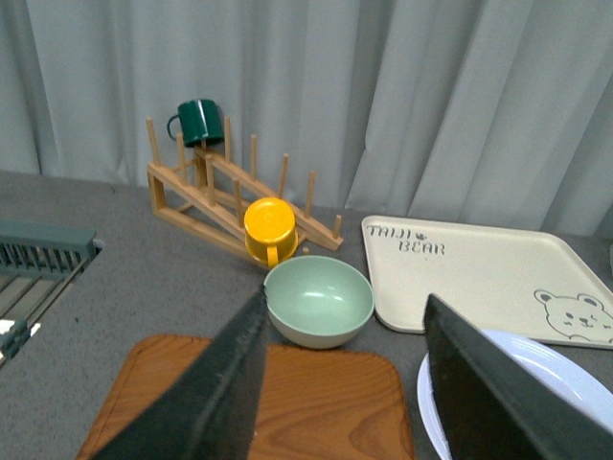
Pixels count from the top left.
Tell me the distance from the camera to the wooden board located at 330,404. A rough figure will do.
Somewhere near 393 millimetres.
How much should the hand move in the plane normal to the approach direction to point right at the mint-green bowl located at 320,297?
Move the gripper 9 millimetres right and 266 millimetres down.
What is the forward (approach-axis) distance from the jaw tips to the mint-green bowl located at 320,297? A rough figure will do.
Approx. 330 millimetres.
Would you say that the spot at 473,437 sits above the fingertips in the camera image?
No.
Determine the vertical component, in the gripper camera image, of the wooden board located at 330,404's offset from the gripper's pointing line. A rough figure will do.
280 millimetres down in the tool frame.
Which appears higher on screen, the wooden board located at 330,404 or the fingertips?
The fingertips are higher in the picture.
